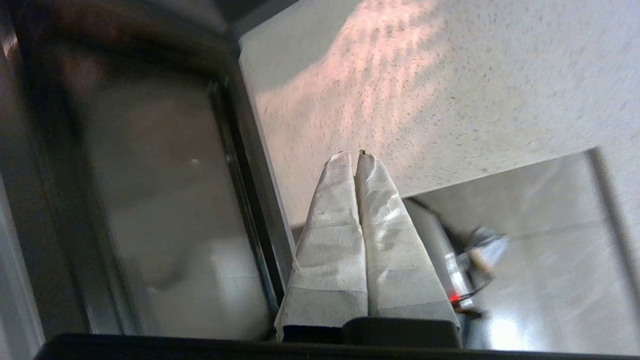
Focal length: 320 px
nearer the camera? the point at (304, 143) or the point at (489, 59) point at (489, 59)
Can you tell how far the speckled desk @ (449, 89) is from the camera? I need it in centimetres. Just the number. 32.6
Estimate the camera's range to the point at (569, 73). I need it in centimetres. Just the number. 28.8
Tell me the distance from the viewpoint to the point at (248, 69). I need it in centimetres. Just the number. 41.8
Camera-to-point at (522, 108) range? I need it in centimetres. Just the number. 30.4
